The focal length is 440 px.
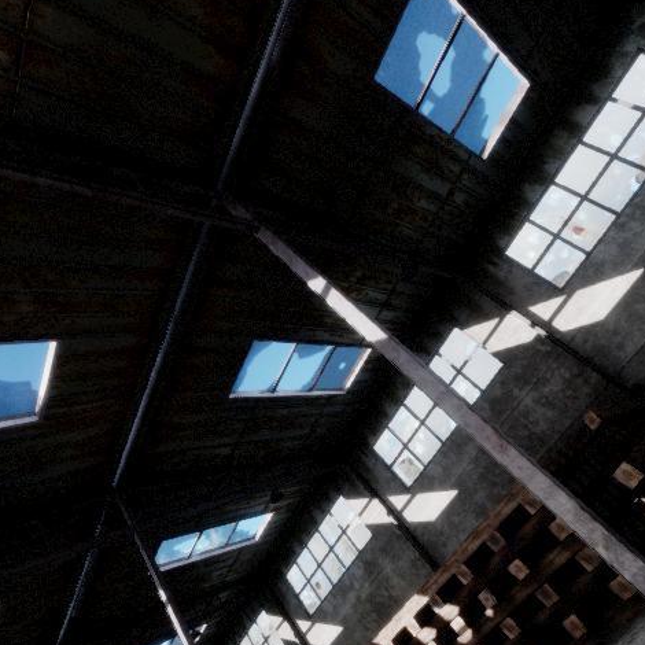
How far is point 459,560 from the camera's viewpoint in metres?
6.68

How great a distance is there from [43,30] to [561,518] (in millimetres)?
7793

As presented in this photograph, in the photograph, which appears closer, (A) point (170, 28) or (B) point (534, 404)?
(A) point (170, 28)

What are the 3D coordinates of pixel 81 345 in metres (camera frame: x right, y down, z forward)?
(-4.35, 0.46, 8.27)

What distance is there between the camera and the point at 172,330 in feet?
30.7

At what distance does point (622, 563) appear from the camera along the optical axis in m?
3.73

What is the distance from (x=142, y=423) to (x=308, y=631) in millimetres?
13342

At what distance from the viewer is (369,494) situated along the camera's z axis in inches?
612

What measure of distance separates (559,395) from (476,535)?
253 inches

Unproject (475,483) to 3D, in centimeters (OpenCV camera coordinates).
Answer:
(472, 497, 1284)

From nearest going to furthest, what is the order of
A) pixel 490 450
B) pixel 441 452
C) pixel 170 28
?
pixel 490 450 < pixel 170 28 < pixel 441 452

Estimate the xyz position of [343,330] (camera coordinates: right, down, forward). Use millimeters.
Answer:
(664, 269, 12569)

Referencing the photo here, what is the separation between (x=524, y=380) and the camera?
1199 centimetres

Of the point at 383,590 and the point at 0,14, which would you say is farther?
the point at 383,590

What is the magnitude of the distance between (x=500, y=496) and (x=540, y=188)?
8.79 metres

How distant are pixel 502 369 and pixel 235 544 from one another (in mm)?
12285

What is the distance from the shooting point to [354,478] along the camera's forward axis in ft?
52.7

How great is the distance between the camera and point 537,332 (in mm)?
11834

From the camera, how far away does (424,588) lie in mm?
7096

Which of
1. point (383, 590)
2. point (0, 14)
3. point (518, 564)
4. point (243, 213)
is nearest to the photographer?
point (0, 14)

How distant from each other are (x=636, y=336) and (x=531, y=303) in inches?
103

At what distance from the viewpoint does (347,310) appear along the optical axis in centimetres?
608

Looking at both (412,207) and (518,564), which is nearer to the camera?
(518,564)
